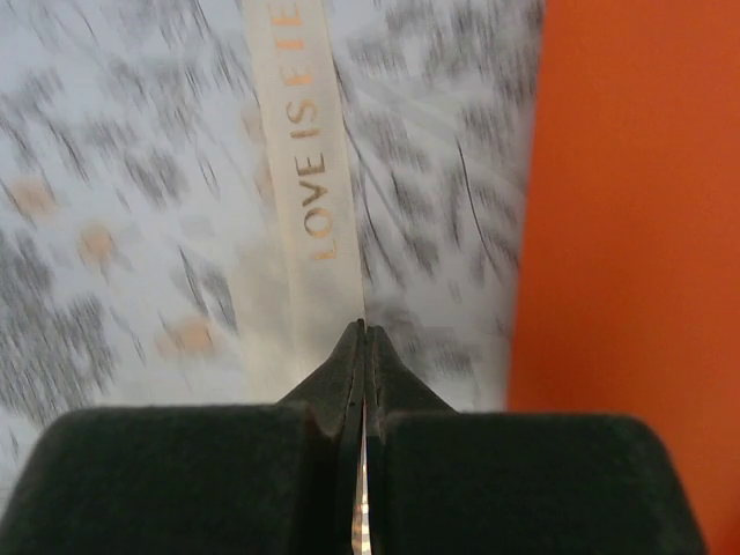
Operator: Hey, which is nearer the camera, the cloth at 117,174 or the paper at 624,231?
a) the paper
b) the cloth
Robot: a
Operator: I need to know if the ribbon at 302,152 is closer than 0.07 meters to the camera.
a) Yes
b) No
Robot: b
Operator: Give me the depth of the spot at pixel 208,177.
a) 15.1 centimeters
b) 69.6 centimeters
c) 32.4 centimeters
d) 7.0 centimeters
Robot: a
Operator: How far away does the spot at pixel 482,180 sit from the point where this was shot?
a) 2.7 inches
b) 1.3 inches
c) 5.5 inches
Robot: c
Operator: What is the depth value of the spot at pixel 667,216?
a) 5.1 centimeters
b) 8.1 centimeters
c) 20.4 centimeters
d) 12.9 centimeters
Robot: d
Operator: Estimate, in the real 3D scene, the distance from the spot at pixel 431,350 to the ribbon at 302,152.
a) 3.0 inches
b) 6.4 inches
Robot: a
